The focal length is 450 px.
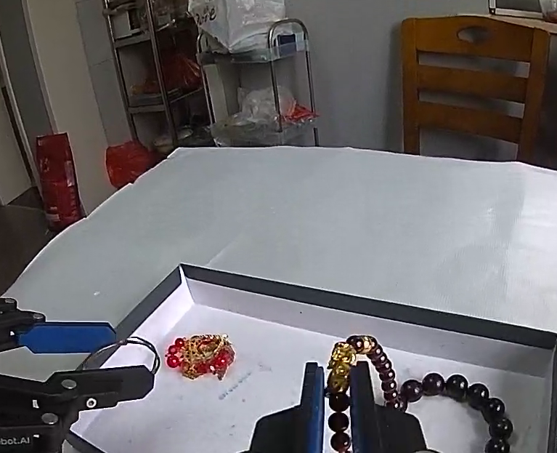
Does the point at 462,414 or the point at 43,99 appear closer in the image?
the point at 462,414

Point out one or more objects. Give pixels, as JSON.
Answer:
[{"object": "black bead bracelet", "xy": [489, 409]}, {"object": "dark red bead bracelet", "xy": [389, 375]}]

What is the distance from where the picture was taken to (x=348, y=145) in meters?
1.43

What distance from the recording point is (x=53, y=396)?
0.16 metres

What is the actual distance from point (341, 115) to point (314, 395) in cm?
136.9

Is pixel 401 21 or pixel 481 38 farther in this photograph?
pixel 401 21

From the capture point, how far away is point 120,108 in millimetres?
2561

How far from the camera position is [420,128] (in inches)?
48.17

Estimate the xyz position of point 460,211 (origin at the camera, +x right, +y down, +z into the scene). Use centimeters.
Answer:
(19.2, -1.8, 44.9)

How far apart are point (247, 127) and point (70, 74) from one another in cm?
153.8

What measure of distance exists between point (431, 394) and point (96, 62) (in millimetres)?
2617

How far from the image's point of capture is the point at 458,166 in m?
0.54

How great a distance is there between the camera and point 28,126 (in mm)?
2313

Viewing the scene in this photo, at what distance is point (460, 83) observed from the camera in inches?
43.47

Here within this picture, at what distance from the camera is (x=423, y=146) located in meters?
1.26

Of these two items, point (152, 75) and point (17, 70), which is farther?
point (152, 75)

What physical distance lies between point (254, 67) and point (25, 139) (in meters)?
1.85

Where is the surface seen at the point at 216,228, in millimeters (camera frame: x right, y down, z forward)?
(-70, 2, 497)
